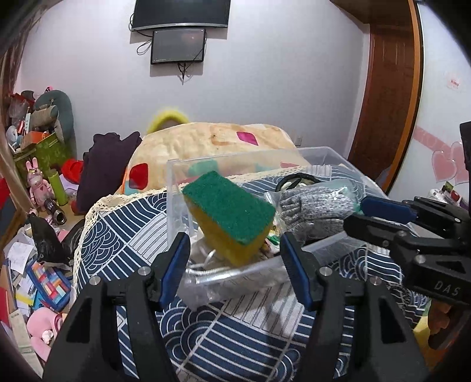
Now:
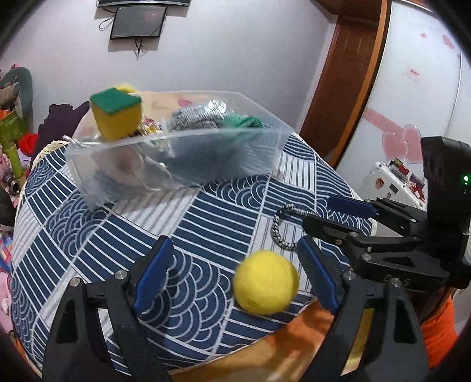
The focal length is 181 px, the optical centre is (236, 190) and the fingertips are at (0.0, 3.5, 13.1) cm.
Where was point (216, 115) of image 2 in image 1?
[346, 212]
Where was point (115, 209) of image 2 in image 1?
[225, 309]
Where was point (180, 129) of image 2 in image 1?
[301, 223]
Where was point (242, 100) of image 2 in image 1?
[332, 154]
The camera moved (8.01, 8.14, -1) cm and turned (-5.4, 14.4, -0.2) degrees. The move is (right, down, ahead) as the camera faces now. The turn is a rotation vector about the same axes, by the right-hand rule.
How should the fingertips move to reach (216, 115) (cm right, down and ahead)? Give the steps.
Match in image 1: (346, 212)
Lens distortion: too large to triangulate
Depth by eye ~ 17.8 cm
Right of the camera ~ -2.1 cm
Down from the camera ~ -7.8 cm
From the fingertips = (right, down, depth) - fingertips = (-2.1, -7.8, 17.8) - (0.0, 3.5, 13.1) = (-2.1, -11.3, 4.7) cm
Is that point where the fingertips would close? no
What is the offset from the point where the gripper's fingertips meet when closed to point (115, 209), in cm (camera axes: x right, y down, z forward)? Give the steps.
Match in image 1: (225, 309)
Lens distortion: too large to triangulate
Depth by eye ~ 16.1 cm
Right of the camera ~ -12.9 cm
Down from the camera ~ 2.1 cm
From the fingertips = (right, down, depth) - fingertips = (-12.9, 2.1, 16.1) - (0.0, 3.5, 13.1) = (-12.9, -1.4, 3.0) cm
Is that point where the fingertips would close? no
